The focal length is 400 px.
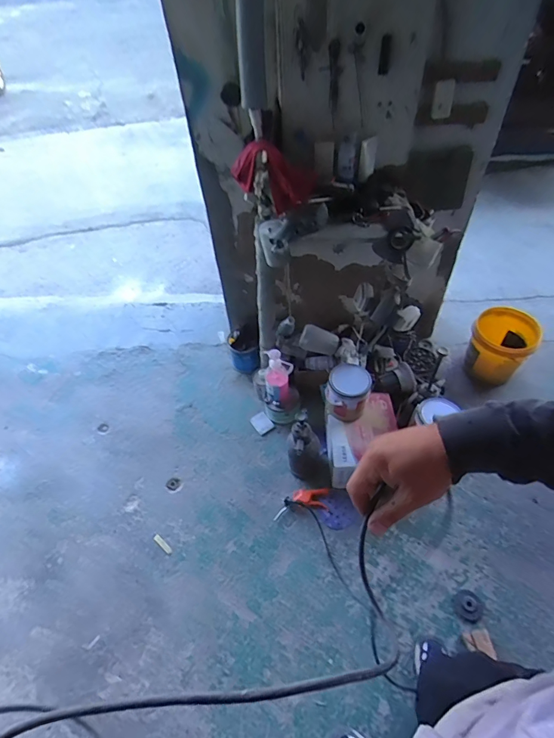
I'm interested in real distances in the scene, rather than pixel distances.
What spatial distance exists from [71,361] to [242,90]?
1561 mm

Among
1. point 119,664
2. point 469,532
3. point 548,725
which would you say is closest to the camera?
point 548,725

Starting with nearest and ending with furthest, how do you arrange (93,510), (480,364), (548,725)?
(548,725)
(93,510)
(480,364)

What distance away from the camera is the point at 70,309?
7.877 feet

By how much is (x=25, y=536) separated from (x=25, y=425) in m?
0.555

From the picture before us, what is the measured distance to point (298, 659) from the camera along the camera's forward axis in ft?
3.949

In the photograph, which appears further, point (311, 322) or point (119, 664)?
point (311, 322)

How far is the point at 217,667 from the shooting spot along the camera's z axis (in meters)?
1.208

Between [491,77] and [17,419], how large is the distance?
2270 millimetres

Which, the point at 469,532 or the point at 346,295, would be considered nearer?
the point at 469,532

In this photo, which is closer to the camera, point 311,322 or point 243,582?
point 243,582

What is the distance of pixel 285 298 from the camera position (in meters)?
1.864

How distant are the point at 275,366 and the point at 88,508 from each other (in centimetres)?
91.1

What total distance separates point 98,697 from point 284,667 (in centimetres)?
54.4

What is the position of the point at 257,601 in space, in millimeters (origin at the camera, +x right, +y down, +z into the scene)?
(-64, 762, 1314)

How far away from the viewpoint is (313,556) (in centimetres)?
139.3

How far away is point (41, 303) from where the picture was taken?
95.56 inches

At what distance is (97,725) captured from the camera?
44.30 inches

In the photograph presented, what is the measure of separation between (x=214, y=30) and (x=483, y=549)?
5.982ft

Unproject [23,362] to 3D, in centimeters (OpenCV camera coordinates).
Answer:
(-133.7, -3.6, 211.8)

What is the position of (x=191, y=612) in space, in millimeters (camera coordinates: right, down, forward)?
(-277, 795, 1308)

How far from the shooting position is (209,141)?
1.362m

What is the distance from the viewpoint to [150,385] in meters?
1.939
